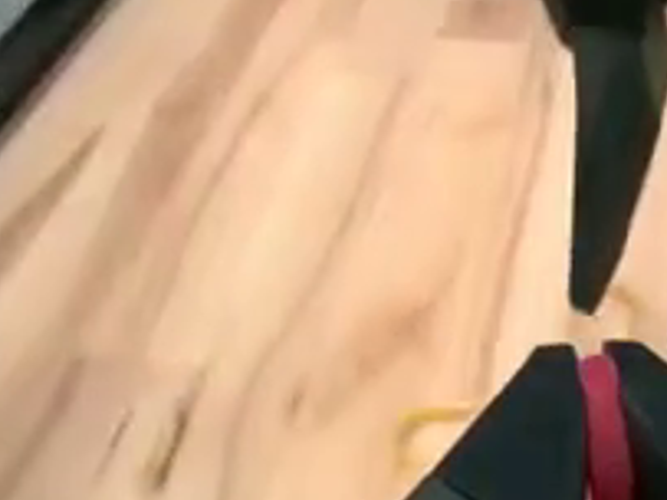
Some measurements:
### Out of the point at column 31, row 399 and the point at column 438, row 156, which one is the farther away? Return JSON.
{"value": "point at column 438, row 156"}

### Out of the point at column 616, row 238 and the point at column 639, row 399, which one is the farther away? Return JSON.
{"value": "point at column 616, row 238"}

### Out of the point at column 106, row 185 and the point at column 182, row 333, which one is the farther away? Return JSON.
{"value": "point at column 106, row 185"}

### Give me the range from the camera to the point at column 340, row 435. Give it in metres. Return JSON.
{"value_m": 0.363}

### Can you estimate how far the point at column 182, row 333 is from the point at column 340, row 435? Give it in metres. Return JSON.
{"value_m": 0.079}

